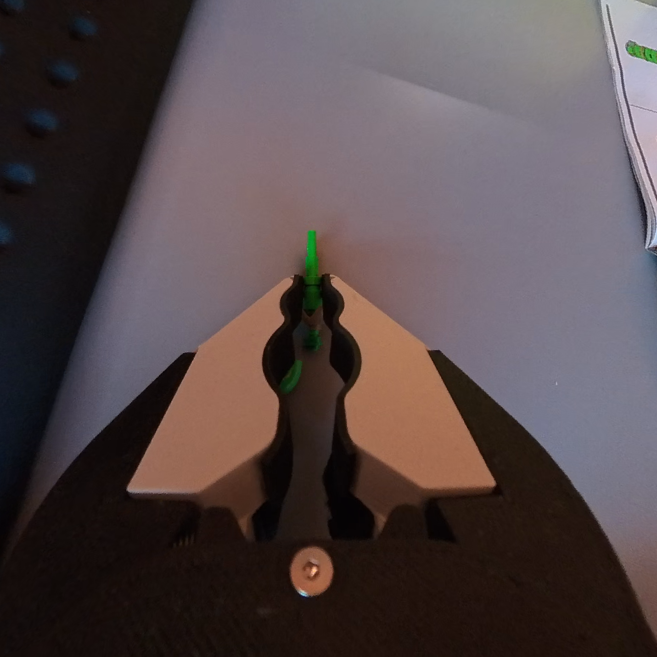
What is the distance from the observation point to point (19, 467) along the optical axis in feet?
0.369

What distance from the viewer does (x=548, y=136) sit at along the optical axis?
214 millimetres

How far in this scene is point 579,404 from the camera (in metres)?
0.184

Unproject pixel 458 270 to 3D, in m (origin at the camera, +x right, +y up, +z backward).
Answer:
(0.063, 0.028, -0.180)

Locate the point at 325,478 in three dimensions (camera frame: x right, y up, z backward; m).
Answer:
(-0.002, -0.057, -0.145)

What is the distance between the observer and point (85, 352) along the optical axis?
0.130m

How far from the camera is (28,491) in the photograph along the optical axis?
0.119 meters

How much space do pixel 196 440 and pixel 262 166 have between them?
0.130m

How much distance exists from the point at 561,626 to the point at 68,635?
6.0cm

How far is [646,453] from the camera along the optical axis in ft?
0.619

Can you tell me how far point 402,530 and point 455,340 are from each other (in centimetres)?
12.5

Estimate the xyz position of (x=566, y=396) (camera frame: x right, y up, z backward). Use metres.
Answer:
(0.113, -0.032, -0.183)

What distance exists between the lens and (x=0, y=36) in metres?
0.120

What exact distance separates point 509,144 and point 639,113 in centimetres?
11.0

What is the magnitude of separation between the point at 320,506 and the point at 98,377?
94 millimetres

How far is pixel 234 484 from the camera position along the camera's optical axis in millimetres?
67

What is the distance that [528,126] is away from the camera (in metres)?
0.211
